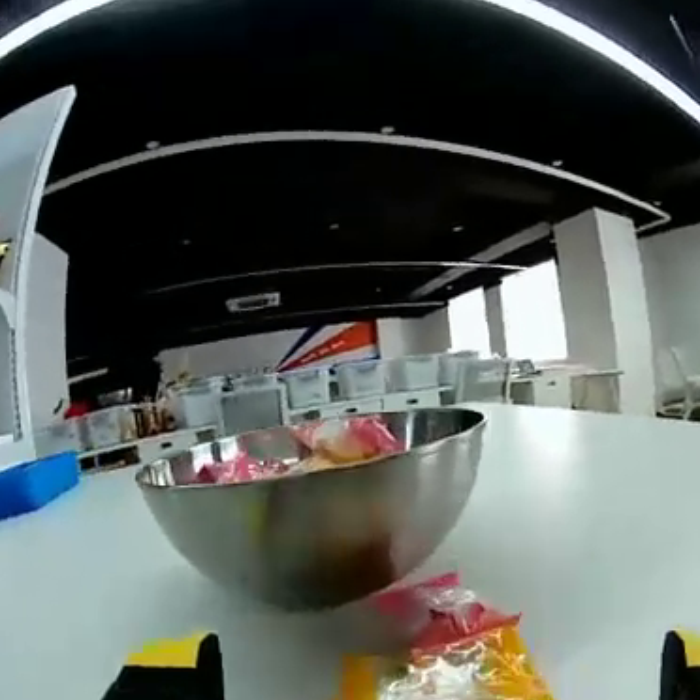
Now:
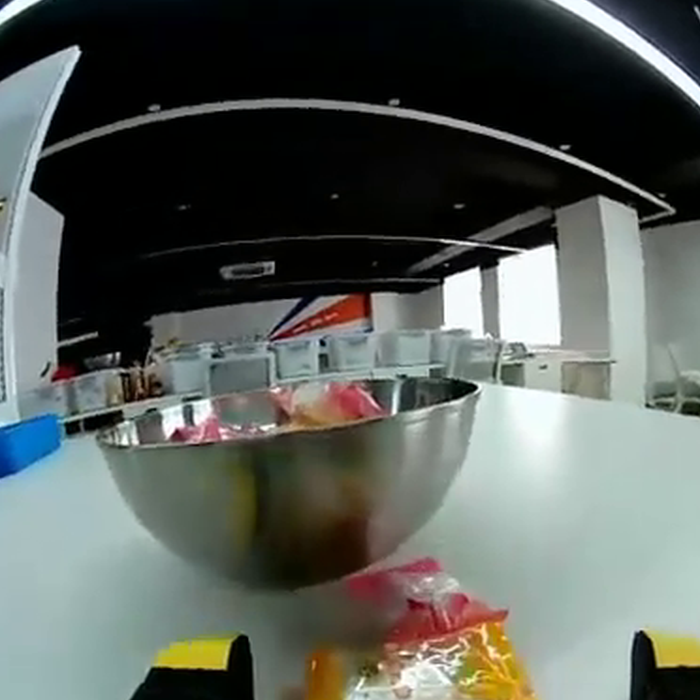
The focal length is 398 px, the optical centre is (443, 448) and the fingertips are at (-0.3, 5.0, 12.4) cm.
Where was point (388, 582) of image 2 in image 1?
[412, 597]
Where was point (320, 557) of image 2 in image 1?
[345, 580]
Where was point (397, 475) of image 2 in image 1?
[415, 502]
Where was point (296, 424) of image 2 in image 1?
[319, 459]
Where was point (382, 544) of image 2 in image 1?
[403, 564]
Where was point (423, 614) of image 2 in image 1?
[444, 623]
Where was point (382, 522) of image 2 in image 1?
[403, 544]
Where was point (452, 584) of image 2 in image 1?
[469, 595]
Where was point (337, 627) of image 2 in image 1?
[367, 639]
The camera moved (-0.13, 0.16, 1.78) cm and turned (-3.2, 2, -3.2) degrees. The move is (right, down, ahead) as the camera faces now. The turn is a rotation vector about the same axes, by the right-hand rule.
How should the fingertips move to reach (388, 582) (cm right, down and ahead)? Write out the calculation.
Match in image 1: (412, 597)
Lens distortion: too large to triangulate
Depth: about 16.2 cm
Right of the camera: about -2.3 cm
Down from the camera: about 5.7 cm
From the fingertips = (right, down, depth) - fingertips = (-2.3, 5.7, 16.2) - (-0.3, 5.0, 12.4) = (-2.0, 0.7, 3.8) cm
Between the fingers? no
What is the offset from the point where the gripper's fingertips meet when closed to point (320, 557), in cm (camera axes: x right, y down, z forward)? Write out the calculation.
Match in image 1: (345, 580)
Lens distortion: small
Without the rotation = (345, 580) rotated by (3.2, -2, 3.2) degrees = (325, 551)
Shift in y = 551 - 557 = -6 px, too small to triangulate
Depth: about 13.8 cm
Right of the camera: about -4.5 cm
Down from the camera: about 4.0 cm
From the fingertips = (right, down, depth) - fingertips = (-4.5, 4.0, 13.8) - (-0.3, 5.0, 12.4) = (-4.2, -1.0, 1.4) cm
Between the fingers? maybe
